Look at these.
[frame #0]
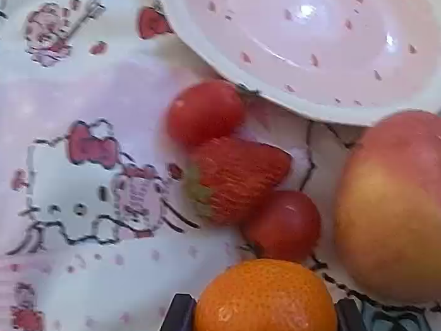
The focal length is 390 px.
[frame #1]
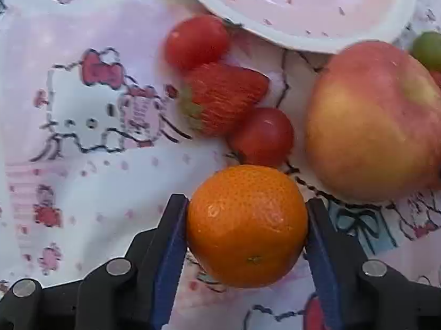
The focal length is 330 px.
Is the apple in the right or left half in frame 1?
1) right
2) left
1) right
